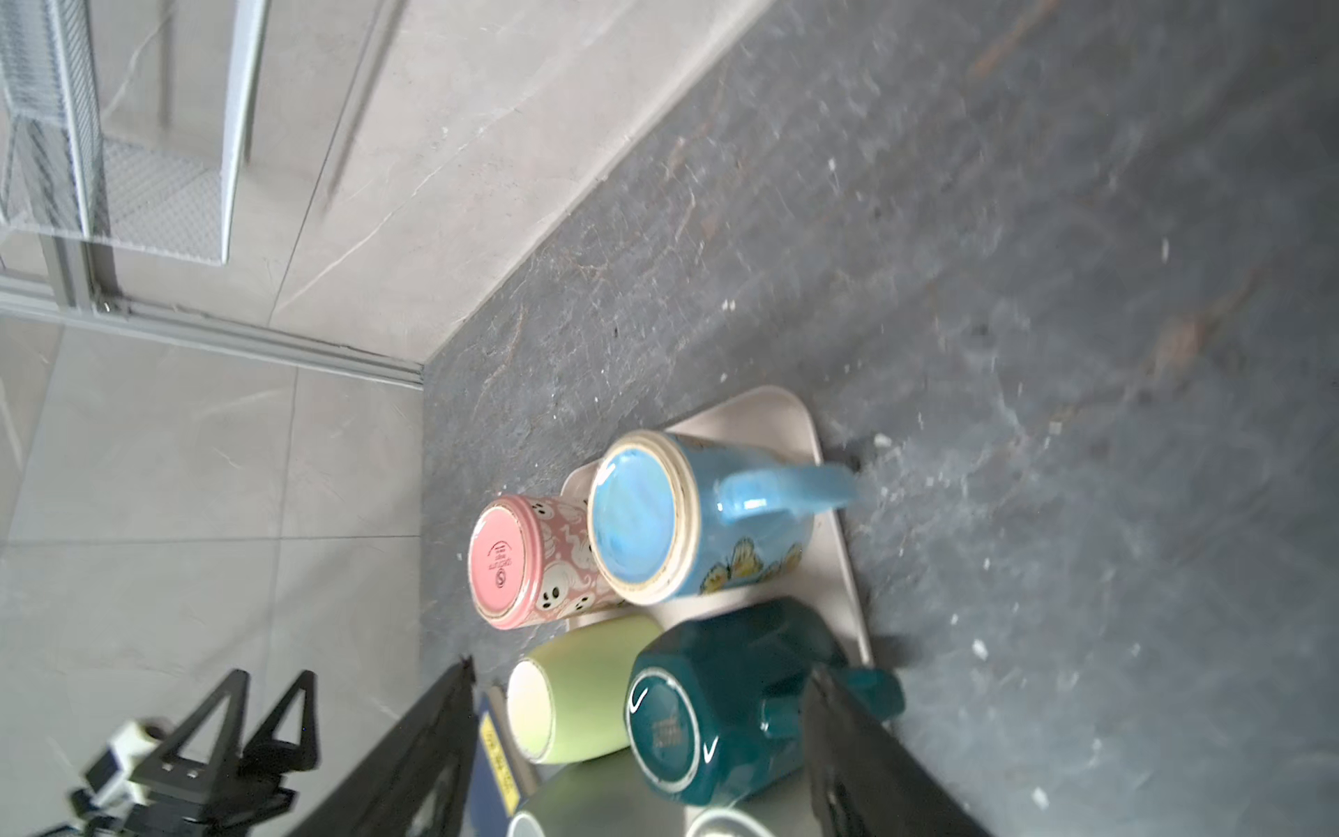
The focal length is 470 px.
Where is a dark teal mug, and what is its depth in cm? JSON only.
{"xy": [724, 709], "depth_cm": 20.3}
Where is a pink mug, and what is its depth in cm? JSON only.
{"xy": [522, 566], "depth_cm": 30.9}
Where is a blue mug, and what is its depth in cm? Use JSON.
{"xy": [690, 522], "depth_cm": 22.1}
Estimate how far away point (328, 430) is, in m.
0.780
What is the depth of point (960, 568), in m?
0.236
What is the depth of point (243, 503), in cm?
67.8
